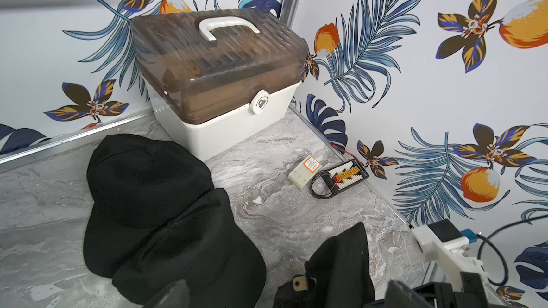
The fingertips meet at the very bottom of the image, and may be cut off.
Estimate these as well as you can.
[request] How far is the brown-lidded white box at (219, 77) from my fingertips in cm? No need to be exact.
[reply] about 36 cm
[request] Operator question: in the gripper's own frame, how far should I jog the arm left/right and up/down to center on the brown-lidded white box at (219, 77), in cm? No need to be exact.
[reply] 12 cm left, then 6 cm up
